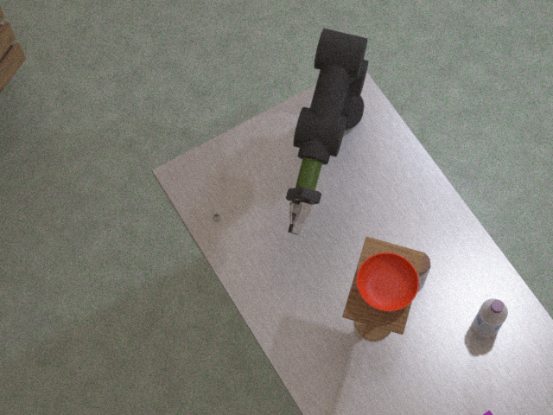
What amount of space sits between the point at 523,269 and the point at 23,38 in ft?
6.412

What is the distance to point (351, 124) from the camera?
2772 millimetres

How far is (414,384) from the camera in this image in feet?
8.208

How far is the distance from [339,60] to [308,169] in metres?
0.263

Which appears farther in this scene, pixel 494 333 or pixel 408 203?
pixel 408 203

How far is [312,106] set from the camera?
2.409 m

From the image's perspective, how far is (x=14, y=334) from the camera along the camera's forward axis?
326.0 centimetres

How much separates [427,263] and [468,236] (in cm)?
22.7

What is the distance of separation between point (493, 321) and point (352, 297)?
389 millimetres

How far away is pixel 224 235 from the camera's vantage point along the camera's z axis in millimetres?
2668

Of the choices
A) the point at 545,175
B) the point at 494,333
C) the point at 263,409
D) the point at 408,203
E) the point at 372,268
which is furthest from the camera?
the point at 545,175

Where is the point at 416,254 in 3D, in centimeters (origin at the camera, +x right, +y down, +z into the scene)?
(32.1, 10.8, 234.9)

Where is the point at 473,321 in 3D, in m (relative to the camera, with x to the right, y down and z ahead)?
(0.495, 0.285, 2.560)

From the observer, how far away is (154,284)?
10.924 feet

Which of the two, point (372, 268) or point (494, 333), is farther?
point (494, 333)

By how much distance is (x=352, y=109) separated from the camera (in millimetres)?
2777

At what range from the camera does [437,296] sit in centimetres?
259.6
